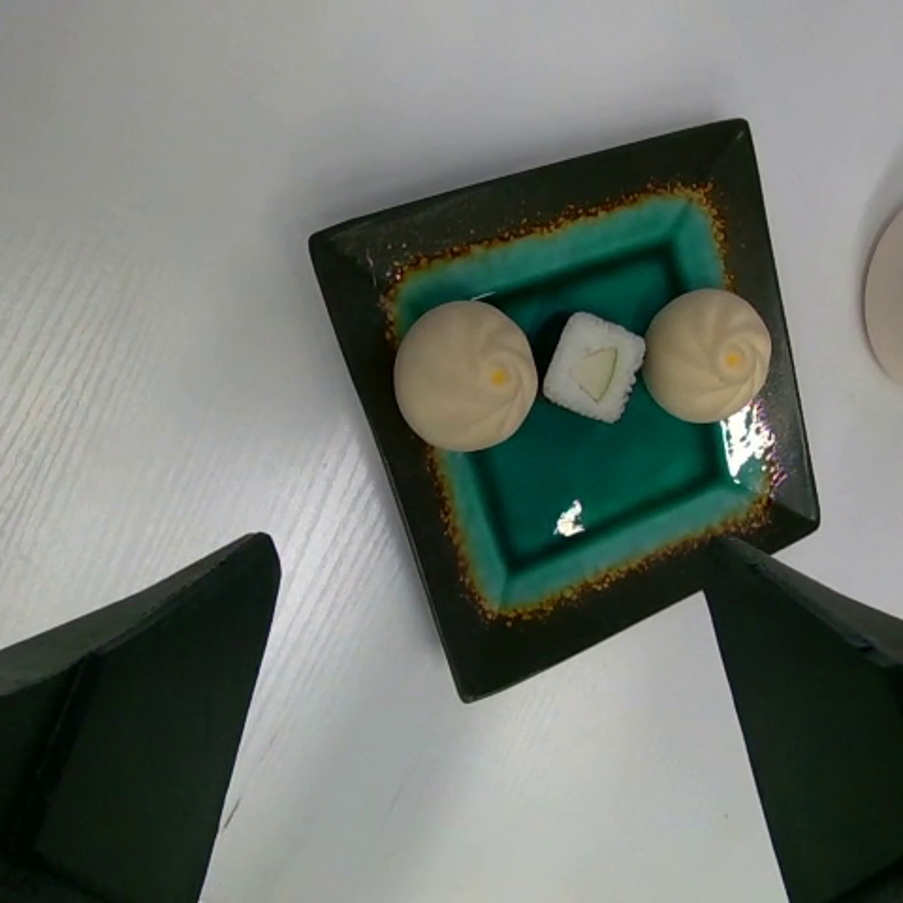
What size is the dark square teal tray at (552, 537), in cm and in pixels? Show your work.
Actual span: about 20.5 cm
Edge pixels: (524, 174), (661, 608)
Span in the image = sqrt((661 - 524)^2 + (608 - 174)^2) = 455 px
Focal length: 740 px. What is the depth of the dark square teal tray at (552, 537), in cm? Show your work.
Distance from the camera = focal length * actual span / span in the image = 740 * 20.5 / 455 = 33.3 cm
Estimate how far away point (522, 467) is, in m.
0.33
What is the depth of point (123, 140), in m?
0.26
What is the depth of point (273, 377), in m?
0.29
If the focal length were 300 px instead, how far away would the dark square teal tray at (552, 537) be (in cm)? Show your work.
Distance from the camera = focal length * actual span / span in the image = 300 * 20.5 / 455 = 13.5 cm
